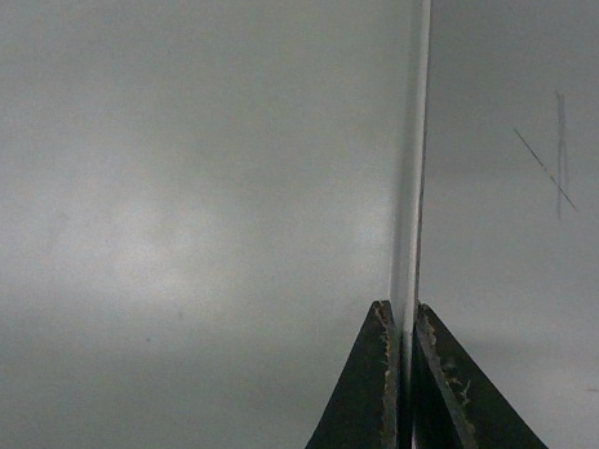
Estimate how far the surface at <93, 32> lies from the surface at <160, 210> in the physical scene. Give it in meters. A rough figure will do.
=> 0.08 m
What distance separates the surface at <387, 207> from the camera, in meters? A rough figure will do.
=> 0.11 m
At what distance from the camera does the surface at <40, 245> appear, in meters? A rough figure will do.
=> 0.16 m
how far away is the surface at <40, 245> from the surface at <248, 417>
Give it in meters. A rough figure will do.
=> 0.09 m
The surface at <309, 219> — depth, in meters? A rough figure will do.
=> 0.12 m
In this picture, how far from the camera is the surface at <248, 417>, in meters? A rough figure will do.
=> 0.11 m
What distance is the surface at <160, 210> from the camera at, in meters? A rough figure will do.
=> 0.14 m
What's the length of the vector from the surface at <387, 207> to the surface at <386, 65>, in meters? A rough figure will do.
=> 0.04 m
